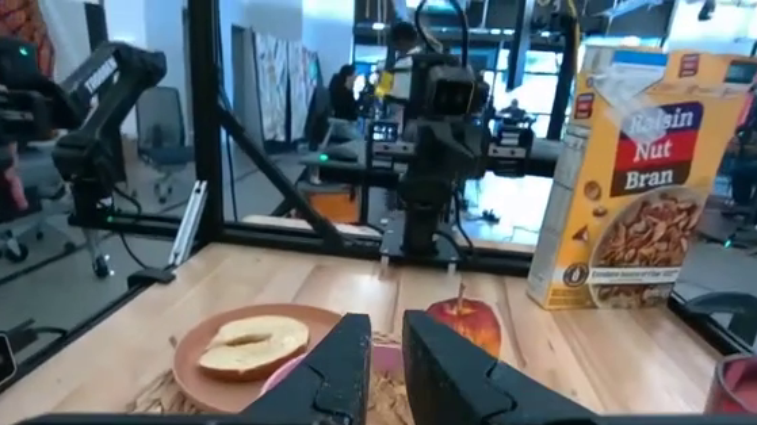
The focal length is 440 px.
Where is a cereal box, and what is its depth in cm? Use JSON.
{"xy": [660, 100], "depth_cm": 50.9}
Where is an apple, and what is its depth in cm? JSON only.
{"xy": [467, 316], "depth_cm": 37.1}
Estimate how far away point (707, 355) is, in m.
0.518
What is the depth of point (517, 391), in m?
0.063
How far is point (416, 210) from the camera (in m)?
0.702
